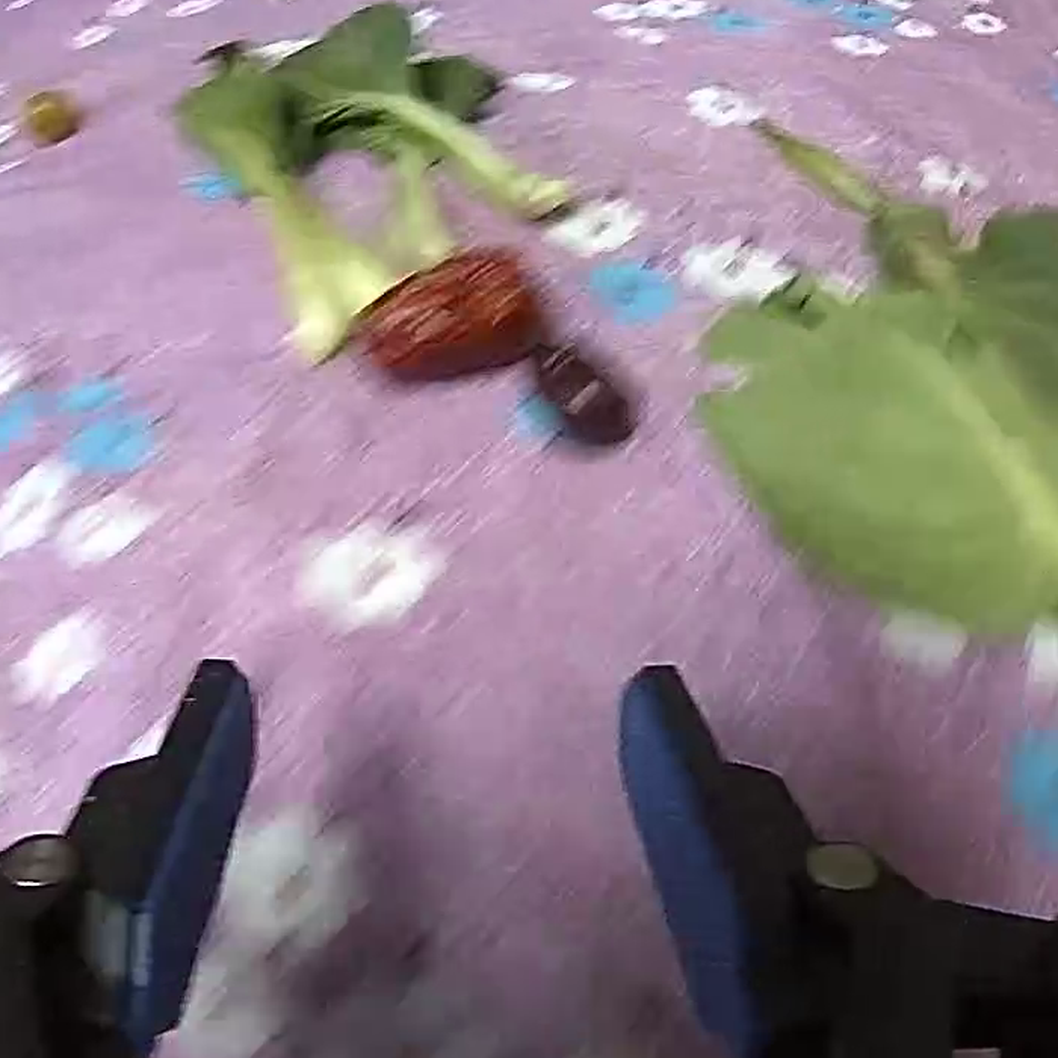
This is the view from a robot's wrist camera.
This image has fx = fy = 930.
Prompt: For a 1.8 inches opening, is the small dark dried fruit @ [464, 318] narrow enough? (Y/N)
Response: Y

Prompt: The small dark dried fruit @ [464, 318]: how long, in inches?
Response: 1.5 inches

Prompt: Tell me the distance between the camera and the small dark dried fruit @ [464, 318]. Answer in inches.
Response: 8.0 inches

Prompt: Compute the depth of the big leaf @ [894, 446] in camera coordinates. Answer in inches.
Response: 6.6 inches

